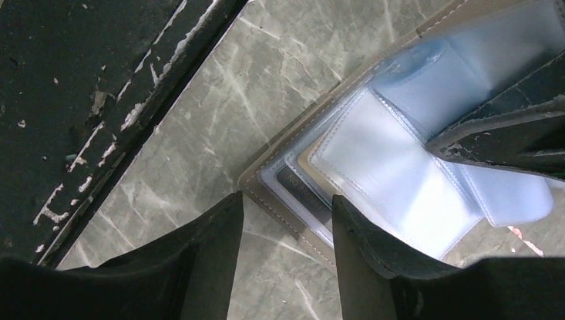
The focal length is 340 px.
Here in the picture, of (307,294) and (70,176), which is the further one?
(307,294)

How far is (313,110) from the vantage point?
0.15 metres

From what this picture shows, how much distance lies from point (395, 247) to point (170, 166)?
107 millimetres

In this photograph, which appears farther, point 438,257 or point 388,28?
point 438,257

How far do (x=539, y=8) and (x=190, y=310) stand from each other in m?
0.12

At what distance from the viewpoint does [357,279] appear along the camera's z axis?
85 millimetres

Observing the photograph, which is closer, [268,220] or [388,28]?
[388,28]

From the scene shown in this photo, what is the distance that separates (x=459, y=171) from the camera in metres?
0.15

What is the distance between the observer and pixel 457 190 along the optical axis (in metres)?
0.15

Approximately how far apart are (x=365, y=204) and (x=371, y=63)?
6.3 centimetres

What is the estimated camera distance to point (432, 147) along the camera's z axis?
0.14m

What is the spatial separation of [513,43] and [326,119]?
0.235 ft

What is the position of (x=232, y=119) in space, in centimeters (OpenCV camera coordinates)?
(-2.2, -1.7, 14.7)

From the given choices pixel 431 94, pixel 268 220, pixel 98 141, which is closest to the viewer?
pixel 431 94

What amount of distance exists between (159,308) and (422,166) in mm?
123

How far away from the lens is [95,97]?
0.458 feet

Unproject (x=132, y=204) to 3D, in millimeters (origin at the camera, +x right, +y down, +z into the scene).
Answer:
(-70, 21, 160)

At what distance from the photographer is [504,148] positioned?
10.9 cm

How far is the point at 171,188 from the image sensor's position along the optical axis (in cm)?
15.8

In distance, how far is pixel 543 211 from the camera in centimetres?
14.4

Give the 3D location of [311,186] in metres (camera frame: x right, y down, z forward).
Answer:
(0.014, 0.012, 0.155)

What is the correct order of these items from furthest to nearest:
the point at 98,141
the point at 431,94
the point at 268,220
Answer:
the point at 268,220, the point at 98,141, the point at 431,94

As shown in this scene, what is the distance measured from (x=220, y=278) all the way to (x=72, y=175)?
3.55 inches
